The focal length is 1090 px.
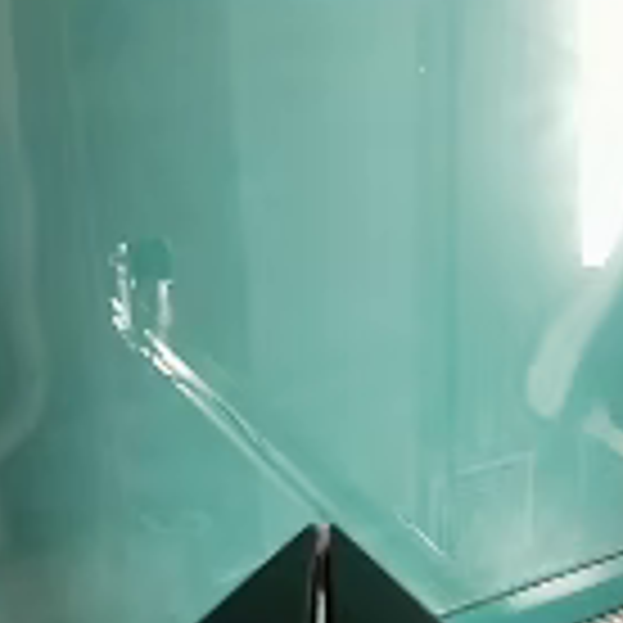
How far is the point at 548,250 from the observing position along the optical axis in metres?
0.41

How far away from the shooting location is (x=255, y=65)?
34.4cm

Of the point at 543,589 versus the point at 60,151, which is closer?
the point at 60,151

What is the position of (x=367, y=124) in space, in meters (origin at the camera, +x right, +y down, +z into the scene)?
(0.019, -0.062, 0.366)

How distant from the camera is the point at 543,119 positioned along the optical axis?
394 mm

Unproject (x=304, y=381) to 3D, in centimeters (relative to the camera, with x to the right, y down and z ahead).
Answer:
(-0.2, 2.5, 38.0)

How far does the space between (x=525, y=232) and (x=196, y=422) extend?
142 millimetres

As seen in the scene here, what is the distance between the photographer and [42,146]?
0.32m

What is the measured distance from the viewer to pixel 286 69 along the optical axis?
34.9 centimetres

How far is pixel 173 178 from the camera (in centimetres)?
34.2

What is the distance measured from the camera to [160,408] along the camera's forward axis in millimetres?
359

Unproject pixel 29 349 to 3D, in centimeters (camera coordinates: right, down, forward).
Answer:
(-8.7, 1.2, 33.5)

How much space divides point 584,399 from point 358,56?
0.564 feet

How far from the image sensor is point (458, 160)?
0.38m

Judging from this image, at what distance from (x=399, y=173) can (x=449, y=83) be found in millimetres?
35

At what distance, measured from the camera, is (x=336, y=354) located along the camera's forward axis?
383mm

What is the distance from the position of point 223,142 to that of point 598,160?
14.9 centimetres

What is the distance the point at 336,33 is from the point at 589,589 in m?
0.27

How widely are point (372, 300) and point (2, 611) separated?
0.16 metres
